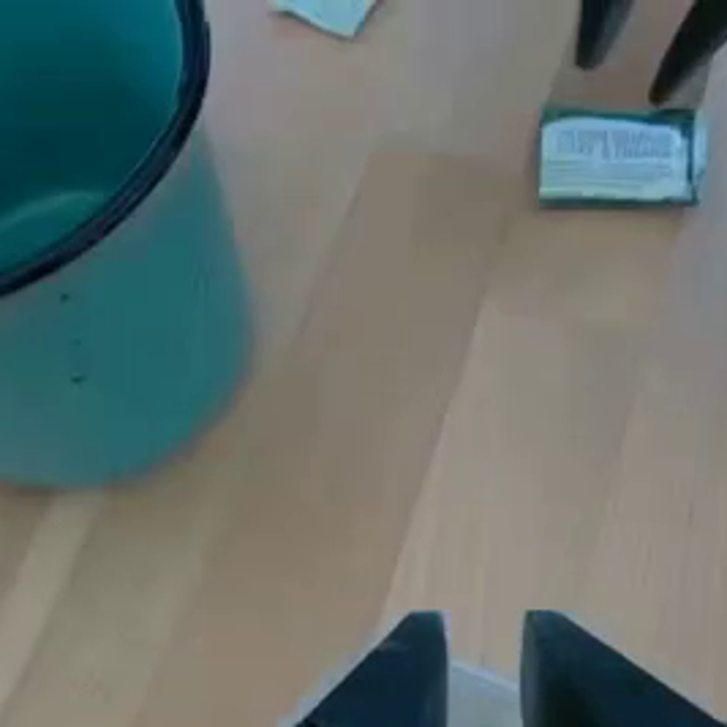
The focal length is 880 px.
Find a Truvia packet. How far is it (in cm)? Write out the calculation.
Location: (622, 159)
Edge pixels: (540, 157), (706, 157)
Apparent size = 706 - 540 = 166 px
True size ≈ 5.1 cm
Distance from the camera = focal length × true size / apparent size = 880 × 5.1 / 166 = 27.0 cm
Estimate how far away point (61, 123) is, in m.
0.228
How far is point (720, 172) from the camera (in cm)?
26.7
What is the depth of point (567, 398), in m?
0.240
